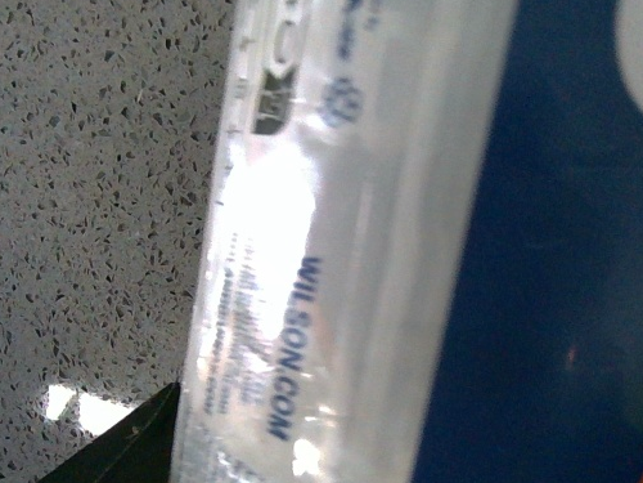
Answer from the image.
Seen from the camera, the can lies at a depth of 5.0 cm.
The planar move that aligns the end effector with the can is 0.0 cm right and 5.9 cm up.
